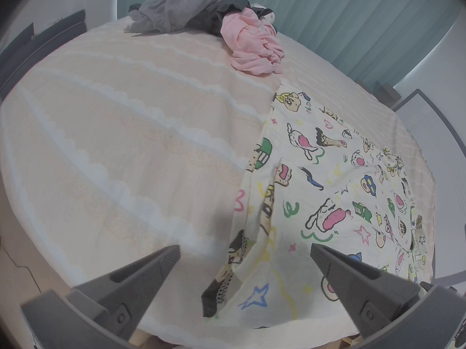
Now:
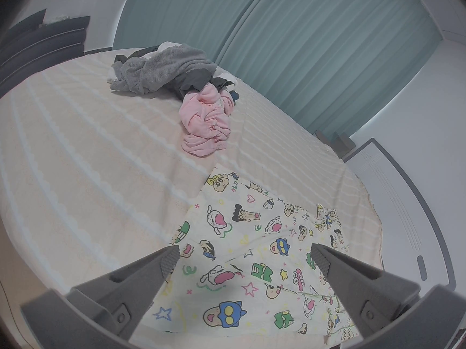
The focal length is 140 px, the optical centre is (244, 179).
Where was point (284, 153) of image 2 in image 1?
[338, 91]
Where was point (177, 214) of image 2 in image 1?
[249, 131]
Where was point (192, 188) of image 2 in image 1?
[260, 103]
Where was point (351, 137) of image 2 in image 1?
[395, 87]
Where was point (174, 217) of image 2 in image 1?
[245, 135]
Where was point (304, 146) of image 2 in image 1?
[352, 89]
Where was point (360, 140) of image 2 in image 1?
[405, 90]
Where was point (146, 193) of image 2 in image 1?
[197, 105]
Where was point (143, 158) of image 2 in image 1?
[187, 74]
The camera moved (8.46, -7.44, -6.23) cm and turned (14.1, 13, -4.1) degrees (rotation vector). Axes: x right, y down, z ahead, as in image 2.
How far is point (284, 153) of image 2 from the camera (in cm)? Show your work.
Match in image 1: (338, 91)
Lens distortion: too large to triangulate
Depth by eye ≈ 59.6 cm
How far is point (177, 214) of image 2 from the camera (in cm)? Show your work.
Match in image 1: (249, 131)
Lens distortion: too large to triangulate
Depth by eye ≈ 21.6 cm
